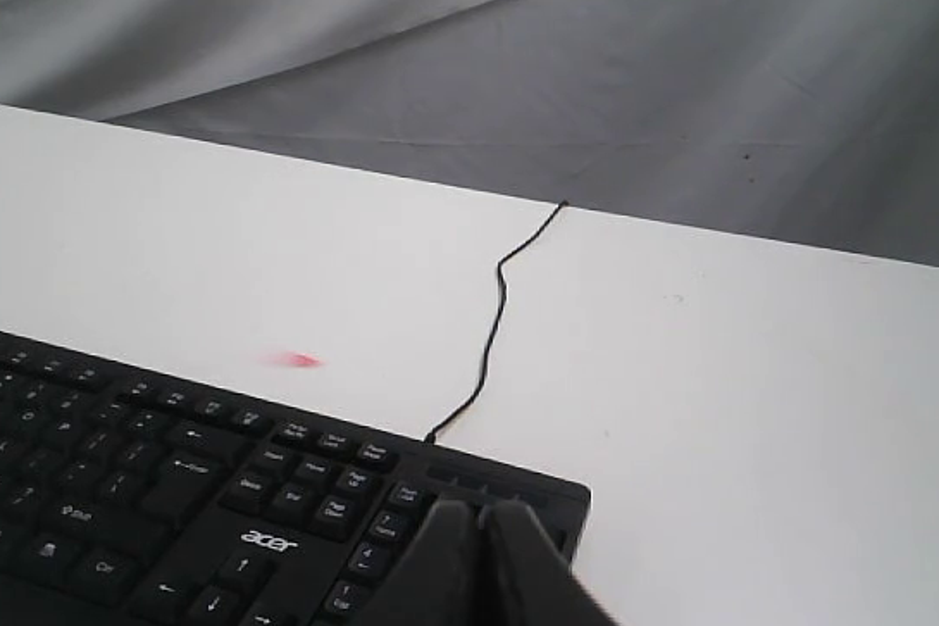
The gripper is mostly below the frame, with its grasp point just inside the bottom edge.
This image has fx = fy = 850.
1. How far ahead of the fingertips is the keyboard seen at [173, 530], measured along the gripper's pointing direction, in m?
That'd be 0.183 m.
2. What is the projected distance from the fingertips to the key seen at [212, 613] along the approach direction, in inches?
Estimated 5.7 in.
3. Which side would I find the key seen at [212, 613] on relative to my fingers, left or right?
I'd say left.
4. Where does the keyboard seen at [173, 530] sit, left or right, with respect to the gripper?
Hmm, left.
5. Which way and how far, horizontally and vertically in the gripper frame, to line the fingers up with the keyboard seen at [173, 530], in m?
Move 0.112 m to the left and 0.097 m down.
